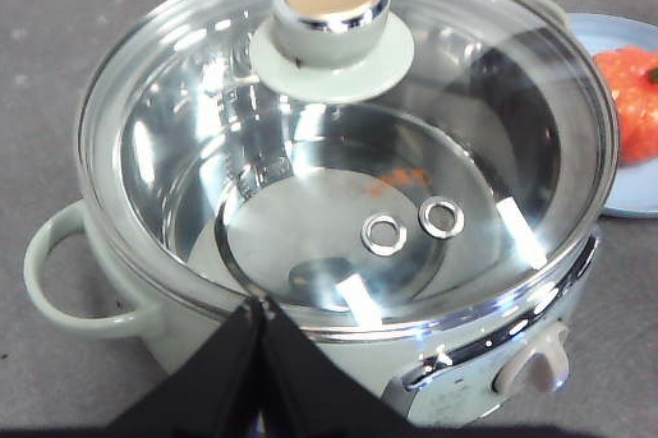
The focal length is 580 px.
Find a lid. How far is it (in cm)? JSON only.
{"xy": [369, 92], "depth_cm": 22.3}
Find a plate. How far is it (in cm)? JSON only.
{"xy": [634, 197], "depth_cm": 38.2}
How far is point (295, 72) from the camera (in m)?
0.234
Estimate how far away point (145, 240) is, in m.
0.233
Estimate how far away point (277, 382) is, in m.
0.094
